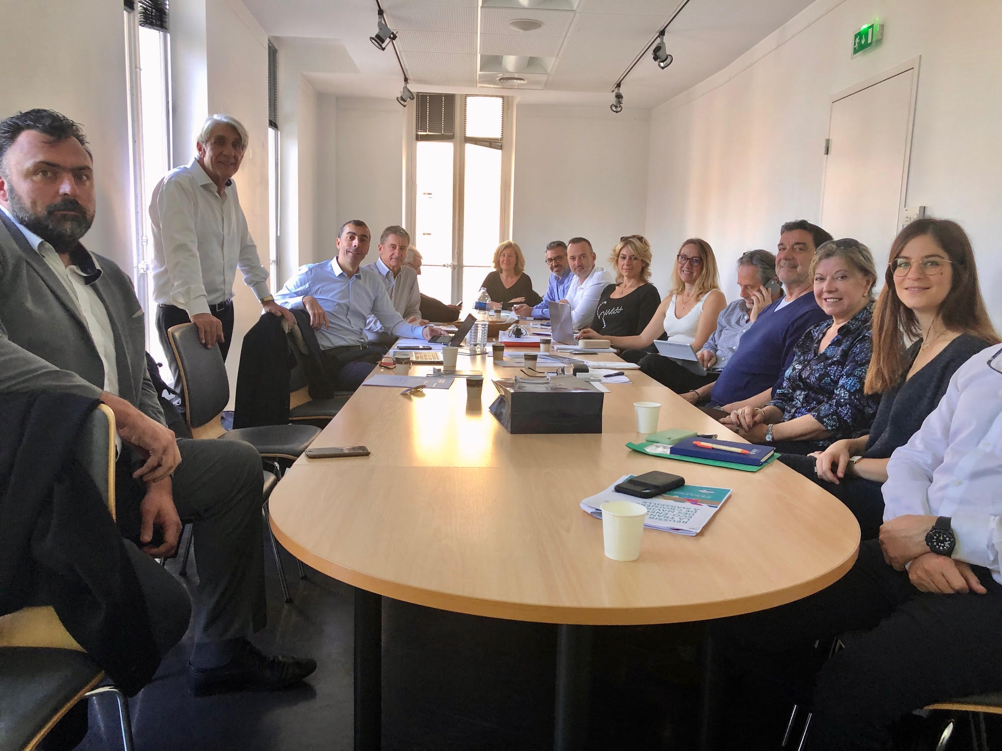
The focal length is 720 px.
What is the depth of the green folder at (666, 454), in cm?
174.2
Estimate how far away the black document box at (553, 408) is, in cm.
198.7
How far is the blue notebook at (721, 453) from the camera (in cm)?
173.9
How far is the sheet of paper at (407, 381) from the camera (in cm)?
274.0
